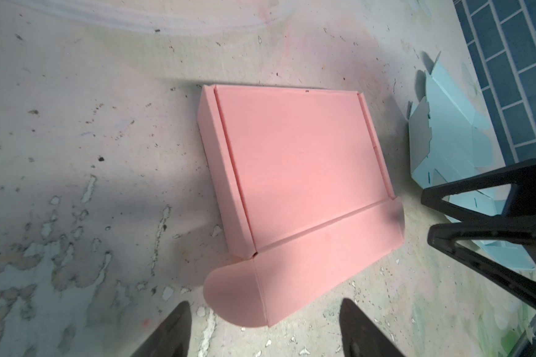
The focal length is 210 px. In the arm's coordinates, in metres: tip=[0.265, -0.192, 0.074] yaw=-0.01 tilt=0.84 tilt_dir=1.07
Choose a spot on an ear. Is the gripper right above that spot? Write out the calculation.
Ear: at (232, 295)
Where the gripper would land: (239, 297)
Gap right in the picture ≈ -0.003 m
Gap up in the picture ≈ 0.001 m
Picture right, in the arm's axes = (cos(yaw), sin(yaw)) = (cos(-0.01), sin(-0.01)) = (1.000, -0.010)
Picture up, in the arm's axes = (-sin(yaw), cos(yaw)) = (0.010, 1.000)
Move = gap right × picture right + gap up × picture up = -0.003 × (1.000, -0.010) + 0.001 × (0.010, 1.000) = (-0.003, 0.001) m
Goal = tip + move = (0.265, -0.192) + (-0.003, 0.001) = (0.262, -0.191) m
Length of the move = √((-0.003)² + 0.001²) = 0.003 m
Lined up (within 0.02 m)? 0.003 < 0.02, so yes
